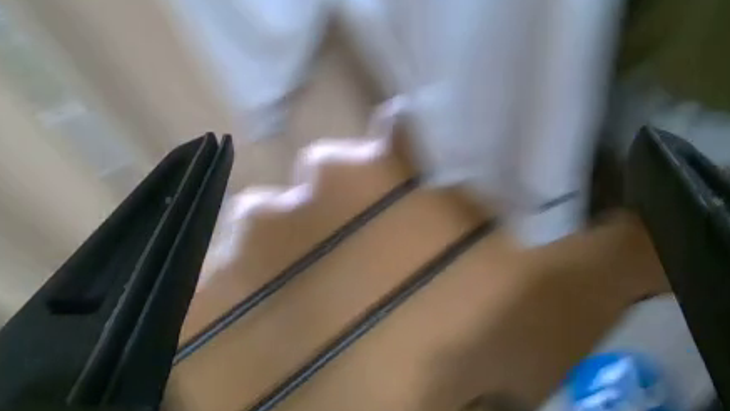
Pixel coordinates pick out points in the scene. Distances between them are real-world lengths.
Prompt: Can you estimate how far the spot at pixel (383, 309) is from the spot at pixel (413, 363)?
Response: That's roughly 9.7 centimeters.

Prompt: Compare the depth of the spot at pixel (598, 5) and the spot at pixel (413, 363). Which is farther?
Response: Farther: the spot at pixel (413, 363)

Prompt: For my depth test, please say which of the spot at pixel (488, 2) and the spot at pixel (288, 306) is the farther object.
Response: Probably the spot at pixel (288, 306).

Prompt: Need depth of the spot at pixel (383, 309) from the camera.
Response: The camera is 88.3 centimeters from the spot at pixel (383, 309).

